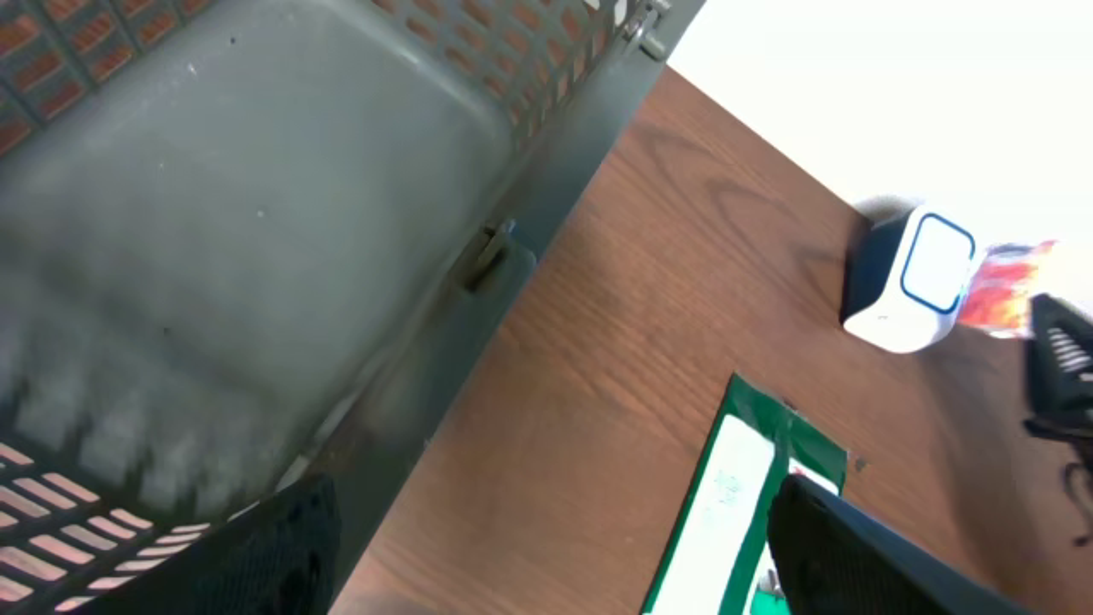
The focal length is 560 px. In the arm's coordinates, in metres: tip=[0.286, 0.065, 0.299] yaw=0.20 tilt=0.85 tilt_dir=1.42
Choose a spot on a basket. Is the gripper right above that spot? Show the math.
Basket: pixel (120, 492)
Spot straight below the gripper: (381, 497)
Error right in the image ~ -0.138 m
Error up in the image ~ 0.000 m
Image right, in the arm's axes = (cos(yaw), sin(yaw)) = (cos(0.20), sin(0.20)) = (0.980, 0.199)
Image up, in the arm's axes = (-sin(yaw), cos(yaw)) = (-0.199, 0.980)
Move = error right * image right + error up * image up = -0.138 * (0.980, 0.199) + 0.000 * (-0.199, 0.980) = (-0.135, -0.027) m
New position = tip + move = (0.286, 0.065) + (-0.135, -0.027) = (0.151, 0.038) m
Distance to move = sqrt((-0.135)**2 + (-0.027)**2) = 0.138 m
Lined up (within 0.02 m)? 0.138 >= 0.02, so no
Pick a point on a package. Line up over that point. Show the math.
Package: pixel (714, 579)
Spot straight below the gripper: (381, 497)
Error right in the image ~ 0.252 m
Error up in the image ~ -0.059 m
Image right, in the arm's axes = (cos(yaw), sin(yaw)) = (cos(0.20), sin(0.20)) = (0.980, 0.199)
Image up, in the arm's axes = (-sin(yaw), cos(yaw)) = (-0.199, 0.980)
Move = error right * image right + error up * image up = 0.252 * (0.980, 0.199) + (-0.059) * (-0.199, 0.980) = (0.259, -0.008) m
New position = tip + move = (0.286, 0.065) + (0.259, -0.008) = (0.545, 0.057) m
Distance to move = sqrt(0.259**2 + (-0.008)**2) = 0.259 m
Already lined up (within 0.02 m)? 0.259 >= 0.02, so no
